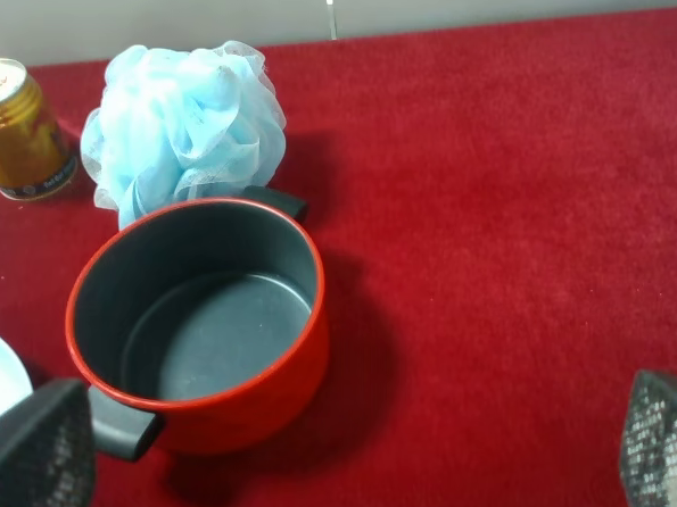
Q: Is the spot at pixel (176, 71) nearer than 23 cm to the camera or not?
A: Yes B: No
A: B
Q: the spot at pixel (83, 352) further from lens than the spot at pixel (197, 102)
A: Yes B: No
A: B
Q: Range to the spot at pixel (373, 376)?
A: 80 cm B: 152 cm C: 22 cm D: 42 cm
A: D
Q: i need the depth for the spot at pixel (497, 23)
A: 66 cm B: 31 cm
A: A
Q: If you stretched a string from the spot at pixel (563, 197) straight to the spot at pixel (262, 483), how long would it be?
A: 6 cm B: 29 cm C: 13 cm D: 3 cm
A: B
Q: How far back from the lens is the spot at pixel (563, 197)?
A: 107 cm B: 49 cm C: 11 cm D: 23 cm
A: B
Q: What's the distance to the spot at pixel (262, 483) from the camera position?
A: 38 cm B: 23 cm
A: A
